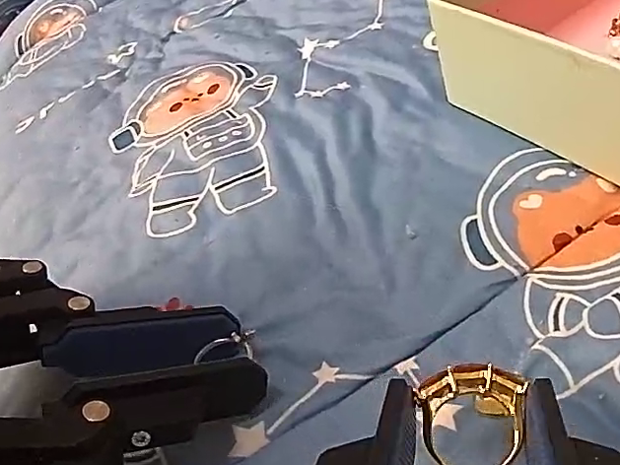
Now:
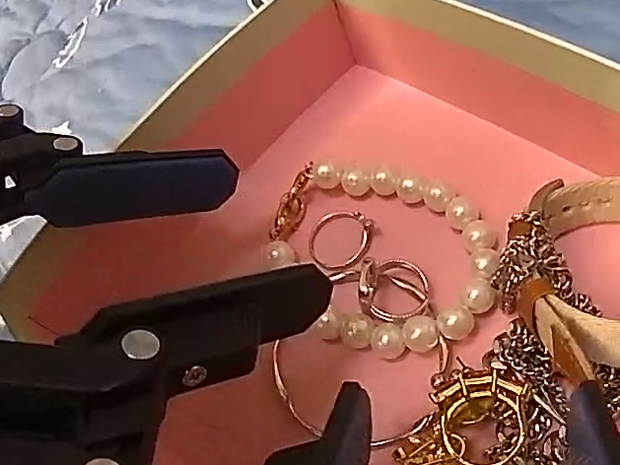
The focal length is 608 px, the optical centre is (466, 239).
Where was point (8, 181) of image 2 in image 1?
moved
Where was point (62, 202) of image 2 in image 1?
moved
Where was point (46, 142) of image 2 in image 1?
moved
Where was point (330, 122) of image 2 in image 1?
out of view
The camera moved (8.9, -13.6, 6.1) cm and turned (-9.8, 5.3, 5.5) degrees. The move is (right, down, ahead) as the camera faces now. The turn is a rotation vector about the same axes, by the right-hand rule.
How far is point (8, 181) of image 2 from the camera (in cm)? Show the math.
In image 1: it moved, so can't triangulate
Depth by eye ≈ 11.4 cm
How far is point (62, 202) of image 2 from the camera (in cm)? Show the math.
In image 1: it moved, so can't triangulate
Depth by eye ≈ 12.4 cm
